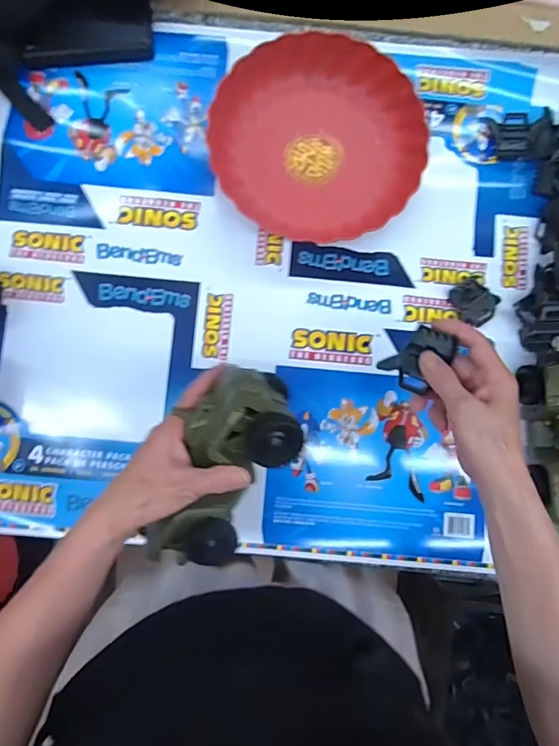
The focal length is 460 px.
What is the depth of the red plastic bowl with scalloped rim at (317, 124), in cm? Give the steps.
Edges: (207, 137), (428, 137)
Physical span ≈ 26.0 cm
Span in pixels = 428 − 207 = 221 px
Depth = focal length × physical span / span in pixels = 460 × 26.0 / 221 = 54.1 cm
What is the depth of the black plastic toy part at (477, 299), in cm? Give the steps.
Edges: (452, 287), (491, 319)
Physical span ≈ 5.9 cm
Span in pixels = √((491 − 452)² + (319 − 287)²) = 50 px
Depth = focal length × physical span / span in pixels = 460 × 5.9 / 50 = 54.3 cm
